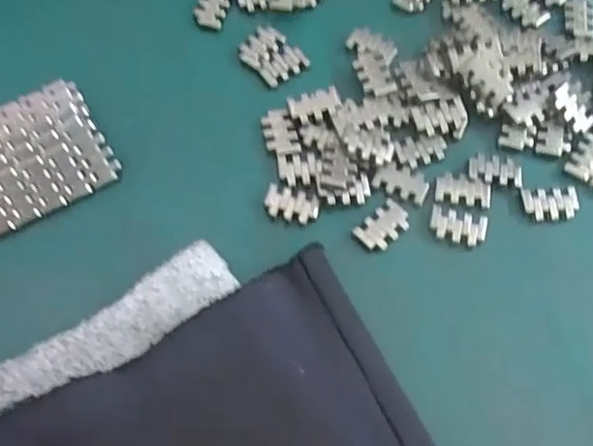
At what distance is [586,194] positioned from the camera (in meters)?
0.223

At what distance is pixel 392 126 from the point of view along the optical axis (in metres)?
0.235

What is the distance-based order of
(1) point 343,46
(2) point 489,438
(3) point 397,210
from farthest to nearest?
(1) point 343,46, (3) point 397,210, (2) point 489,438

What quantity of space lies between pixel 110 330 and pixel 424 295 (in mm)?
106

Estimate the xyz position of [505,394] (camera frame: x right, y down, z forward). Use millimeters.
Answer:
(68, 55, 195)

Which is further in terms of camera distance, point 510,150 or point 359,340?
point 510,150

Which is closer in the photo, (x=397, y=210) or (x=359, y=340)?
(x=359, y=340)

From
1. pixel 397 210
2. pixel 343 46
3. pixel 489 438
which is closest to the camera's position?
pixel 489 438

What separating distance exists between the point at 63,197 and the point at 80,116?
30 millimetres

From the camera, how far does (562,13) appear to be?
25.5 cm

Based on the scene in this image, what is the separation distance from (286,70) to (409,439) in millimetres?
146

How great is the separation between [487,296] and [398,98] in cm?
8.4

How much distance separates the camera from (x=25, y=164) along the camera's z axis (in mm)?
216

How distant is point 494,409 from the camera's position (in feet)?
0.637

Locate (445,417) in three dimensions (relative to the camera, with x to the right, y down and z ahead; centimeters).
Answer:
(4.8, 6.2, 19.3)

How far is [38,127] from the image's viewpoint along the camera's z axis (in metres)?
0.219

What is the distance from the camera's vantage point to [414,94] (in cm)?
23.5

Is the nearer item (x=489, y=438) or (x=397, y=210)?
(x=489, y=438)

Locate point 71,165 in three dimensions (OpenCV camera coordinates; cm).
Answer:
(-8.2, -2.1, 21.8)

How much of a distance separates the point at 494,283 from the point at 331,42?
11.7 cm

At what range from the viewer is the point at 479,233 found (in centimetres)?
21.7

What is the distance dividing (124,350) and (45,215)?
6.3cm

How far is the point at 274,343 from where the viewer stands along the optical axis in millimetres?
191
